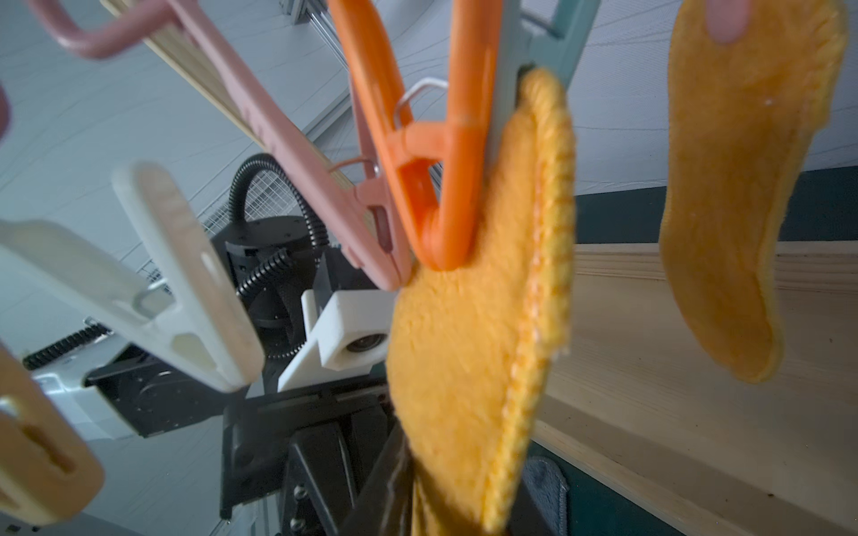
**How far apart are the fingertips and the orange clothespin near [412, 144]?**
Approximately 8.1 centimetres.

